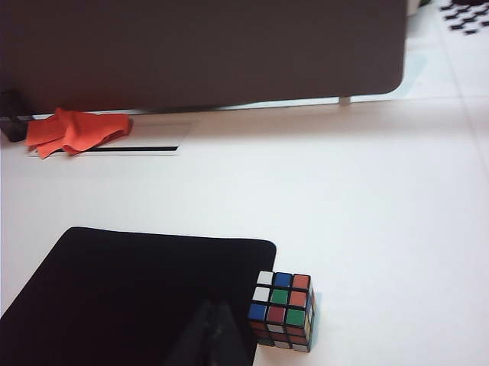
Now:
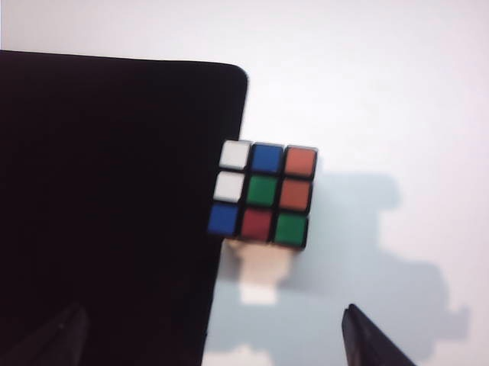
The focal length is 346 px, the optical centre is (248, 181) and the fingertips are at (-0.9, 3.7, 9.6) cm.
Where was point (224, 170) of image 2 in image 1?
[259, 285]
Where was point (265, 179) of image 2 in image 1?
[281, 290]
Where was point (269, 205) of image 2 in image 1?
[284, 303]
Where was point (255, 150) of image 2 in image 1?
[276, 275]
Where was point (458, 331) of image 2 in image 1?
out of view
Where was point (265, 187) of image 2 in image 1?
[281, 294]
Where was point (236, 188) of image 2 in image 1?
[265, 294]
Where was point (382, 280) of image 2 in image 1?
out of view
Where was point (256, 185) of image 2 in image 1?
[276, 293]
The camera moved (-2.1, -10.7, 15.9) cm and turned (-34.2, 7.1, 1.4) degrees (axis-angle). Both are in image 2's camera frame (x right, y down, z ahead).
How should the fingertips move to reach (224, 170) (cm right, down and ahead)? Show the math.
In image 1: (259, 285)
Lens distortion: small
Corrected for the turn = (259, 285) rotated by (34.2, -7.1, -1.4) degrees = (215, 72)
Disparity in y = 72 − 170 = -98 px
Pixels from centre = 72 − 181 = -109 px
Depth = (focal length × move down − pixels from centre × move ahead) / disparity = (346 × (-10.7) − (-109) × 15.9) / (-98) = (-3702.2 − (-1733.1)) / (-98) = -1969.1 / (-98) = 20.1 cm
Right of the camera = (x − centre x) × depth / focal length = (224 − 248) × 20.1 / 346 = -1.4 cm
Down from the camera = (y − centre y) × depth / focal length = (170 − 181) × 20.1 / 346 = -0.6 cm
From the fingertips = (right, down, depth) − fingertips = (-1.4, -0.6, 20.1) − (-0.9, 3.7, 9.6) = (-0.5, -4.3, 10.5) cm
Is that point where the fingertips would close? no
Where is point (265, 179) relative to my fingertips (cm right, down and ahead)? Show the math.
In image 1: (281, 290)
Lens distortion: small
Corrected for the turn = (281, 290) rotated by (34.2, -7.1, -1.4) degrees = (237, 77)
Disparity in y = 77 − 179 = -102 px
Pixels from centre = 77 − 181 = -104 px
Depth = (focal length × move down − pixels from centre × move ahead) / disparity = (346 × (-10.7) − (-104) × 15.9) / (-102) = (-3702.2 − (-1653.6)) / (-102) = -2048.6 / (-102) = 20.1 cm
Right of the camera = (x − centre x) × depth / focal length = (265 − 248) × 20.1 / 346 = 1.0 cm
Down from the camera = (y − centre y) × depth / focal length = (179 − 181) × 20.1 / 346 = -0.1 cm
From the fingertips = (right, down, depth) − fingertips = (1.0, -0.1, 20.1) − (-0.9, 3.7, 9.6) = (1.9, -3.8, 10.5) cm
Is that point where the fingertips would close? no
